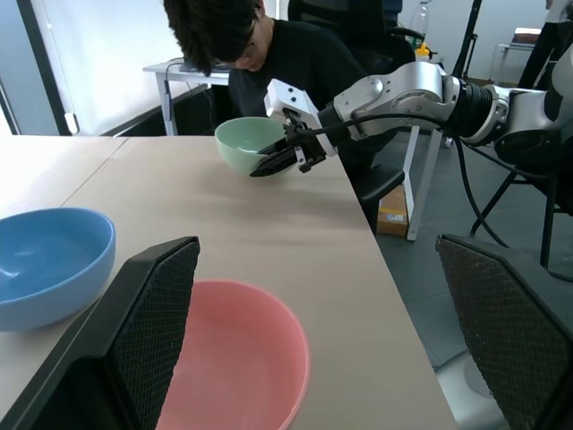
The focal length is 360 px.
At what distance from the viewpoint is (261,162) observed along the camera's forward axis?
0.48 meters

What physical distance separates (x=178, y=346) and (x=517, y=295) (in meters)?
0.07

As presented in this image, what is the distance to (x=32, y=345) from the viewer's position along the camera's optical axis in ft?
0.90

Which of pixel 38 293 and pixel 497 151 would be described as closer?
pixel 38 293

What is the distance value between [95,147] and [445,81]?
1.958 ft

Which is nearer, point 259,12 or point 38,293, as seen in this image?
point 38,293

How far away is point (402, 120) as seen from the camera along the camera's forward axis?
0.38 m

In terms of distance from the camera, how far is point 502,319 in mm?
72

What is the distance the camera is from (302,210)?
1.463ft

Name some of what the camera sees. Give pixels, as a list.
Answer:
- green bowl (246, 143)

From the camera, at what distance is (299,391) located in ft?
0.63

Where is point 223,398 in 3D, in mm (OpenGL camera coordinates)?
(-41, -119, -230)

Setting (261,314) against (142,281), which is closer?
(142,281)

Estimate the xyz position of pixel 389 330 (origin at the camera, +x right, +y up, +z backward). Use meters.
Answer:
(0.083, -0.093, -0.287)

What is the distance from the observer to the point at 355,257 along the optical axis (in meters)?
0.37

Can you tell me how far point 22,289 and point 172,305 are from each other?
0.32 metres

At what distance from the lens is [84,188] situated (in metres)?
0.51

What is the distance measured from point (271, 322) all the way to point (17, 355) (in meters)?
0.20
